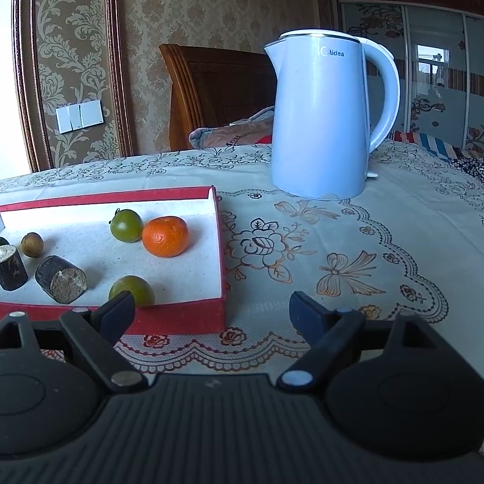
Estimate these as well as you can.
**Which item needs a wide doorway for the arm to carry it through, the orange at [165, 235] or the white kettle?**
the white kettle

**From the camera's view, to catch the green tomato at [126, 224] before it topples sideways into the white kettle, put the support on its left or right side?**
right

**Were the white kettle and the green tomato at [126, 224] swapped, would the camera then see the white kettle to the right or left of the green tomato at [126, 224]?**
left

**To fill a windowsill from end to end, which would you need a greater number of, the white kettle or the orange at [165, 235]?**
the orange

**Suppose the orange at [165, 235] gets nudged to the right in the picture; would it end up more centred?**
yes

**If you slide a card upward over the picture from the bottom, which of the white kettle or the green tomato at [126, 224] disappears sooner?**
the green tomato

